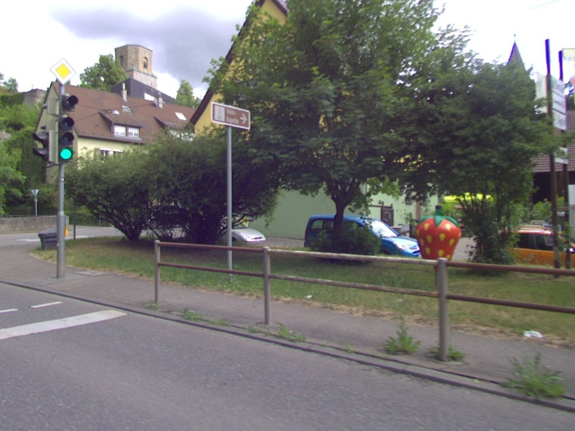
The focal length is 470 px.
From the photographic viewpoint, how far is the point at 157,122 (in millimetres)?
51358

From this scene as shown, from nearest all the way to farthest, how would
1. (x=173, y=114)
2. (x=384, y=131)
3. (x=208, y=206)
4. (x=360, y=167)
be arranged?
1. (x=360, y=167)
2. (x=384, y=131)
3. (x=208, y=206)
4. (x=173, y=114)

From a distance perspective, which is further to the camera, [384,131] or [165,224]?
[165,224]

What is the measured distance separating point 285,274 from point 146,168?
634 cm

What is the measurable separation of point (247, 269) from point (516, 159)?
5726 mm

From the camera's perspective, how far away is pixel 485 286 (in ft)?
28.3

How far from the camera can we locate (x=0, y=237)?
1018 inches

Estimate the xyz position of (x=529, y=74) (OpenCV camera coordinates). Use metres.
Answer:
(4.07, -2.35, 8.57)

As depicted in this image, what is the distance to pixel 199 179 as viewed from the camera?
42.3ft

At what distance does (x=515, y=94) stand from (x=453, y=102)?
105 cm

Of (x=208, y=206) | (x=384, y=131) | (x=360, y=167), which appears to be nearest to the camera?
(x=360, y=167)

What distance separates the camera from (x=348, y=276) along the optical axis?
29.9ft

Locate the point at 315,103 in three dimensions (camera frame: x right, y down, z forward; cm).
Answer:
(56, -226, 988)

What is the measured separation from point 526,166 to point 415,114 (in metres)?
2.19

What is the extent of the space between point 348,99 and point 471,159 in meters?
3.53

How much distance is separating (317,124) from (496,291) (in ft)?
16.3

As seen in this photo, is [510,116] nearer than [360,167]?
Yes

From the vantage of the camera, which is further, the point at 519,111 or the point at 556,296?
the point at 519,111

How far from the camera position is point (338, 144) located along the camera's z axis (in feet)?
30.8

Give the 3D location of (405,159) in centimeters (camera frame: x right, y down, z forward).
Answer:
(252, -119, 1066)

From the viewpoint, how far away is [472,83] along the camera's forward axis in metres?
9.58

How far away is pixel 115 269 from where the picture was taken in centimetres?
1044

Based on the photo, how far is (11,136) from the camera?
61251 millimetres
